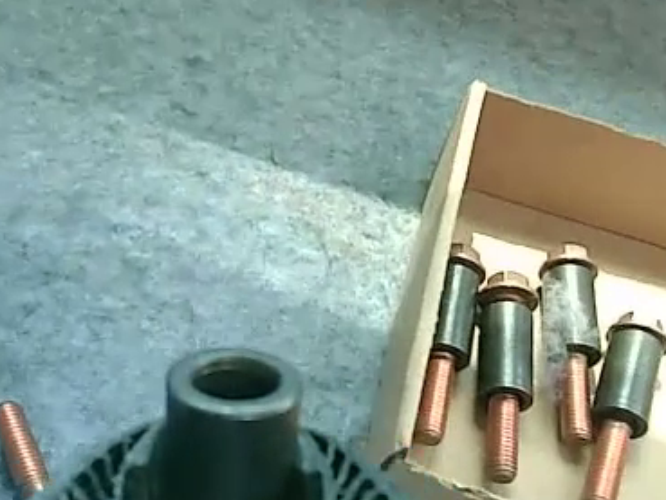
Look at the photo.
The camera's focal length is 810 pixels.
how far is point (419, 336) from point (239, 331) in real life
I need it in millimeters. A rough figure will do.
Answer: Point (239, 331) and point (419, 336) are 75 millimetres apart.
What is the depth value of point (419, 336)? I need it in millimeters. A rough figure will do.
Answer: Measured from the camera, point (419, 336) is 223 millimetres away.
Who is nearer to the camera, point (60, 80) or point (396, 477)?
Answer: Between point (60, 80) and point (396, 477), the one more in the foreground is point (396, 477).
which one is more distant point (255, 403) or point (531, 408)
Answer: Between point (255, 403) and point (531, 408), the one lying at greater depth is point (531, 408).
